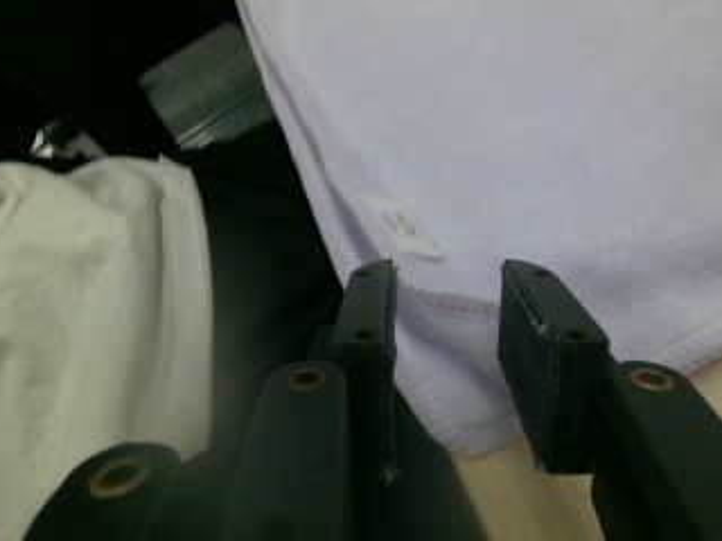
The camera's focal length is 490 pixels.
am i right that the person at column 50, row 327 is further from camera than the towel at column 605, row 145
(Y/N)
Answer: Y
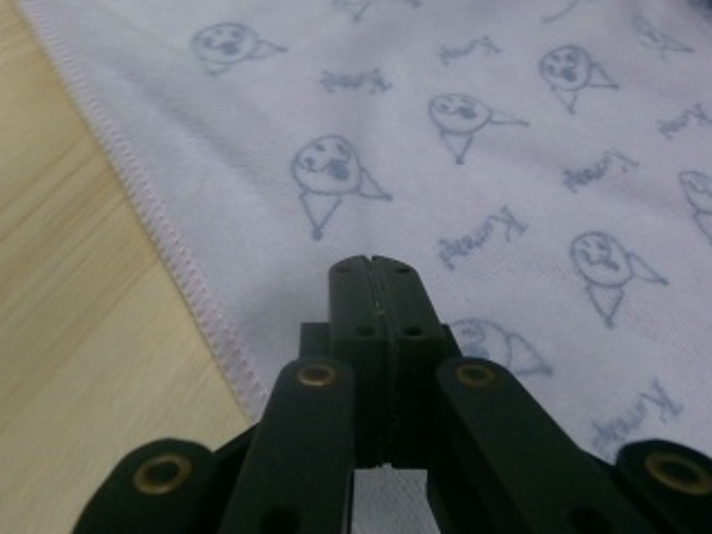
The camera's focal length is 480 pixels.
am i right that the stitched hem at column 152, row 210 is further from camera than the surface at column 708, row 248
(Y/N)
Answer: N
